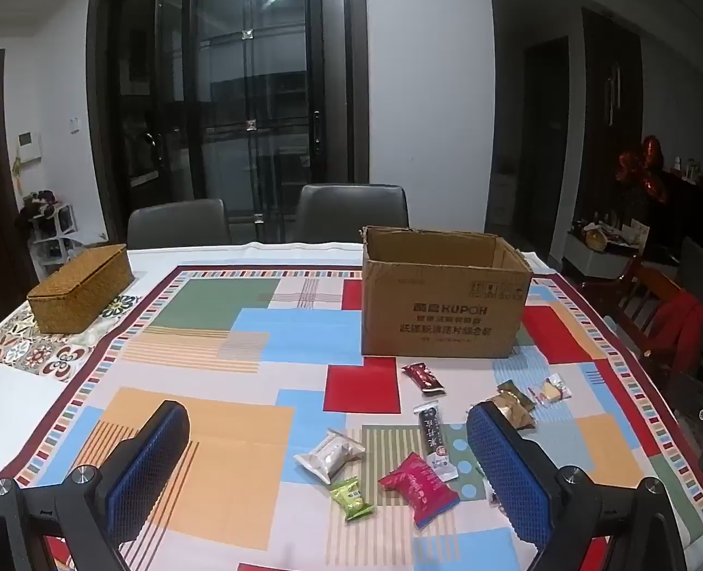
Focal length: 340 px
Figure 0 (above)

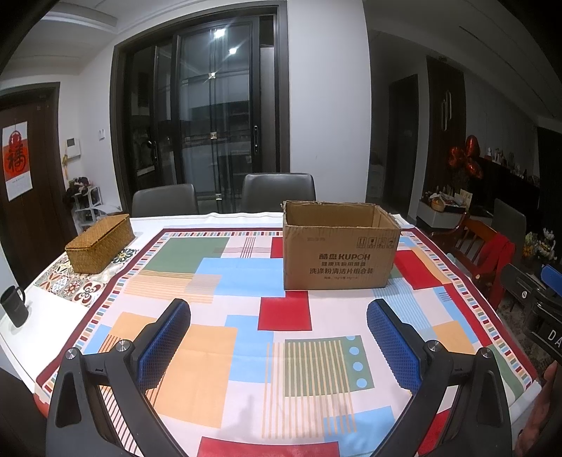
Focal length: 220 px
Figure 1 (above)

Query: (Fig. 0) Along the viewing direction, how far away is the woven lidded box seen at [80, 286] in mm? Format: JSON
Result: {"value_mm": 508}
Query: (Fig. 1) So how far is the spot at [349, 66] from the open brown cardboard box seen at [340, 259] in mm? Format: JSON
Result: {"value_mm": 1476}
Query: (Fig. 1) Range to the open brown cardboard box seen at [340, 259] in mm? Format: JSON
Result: {"value_mm": 403}
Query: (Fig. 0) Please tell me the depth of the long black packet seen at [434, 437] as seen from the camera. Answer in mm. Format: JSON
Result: {"value_mm": 336}
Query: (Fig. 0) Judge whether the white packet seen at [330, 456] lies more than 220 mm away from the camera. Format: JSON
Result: {"value": true}
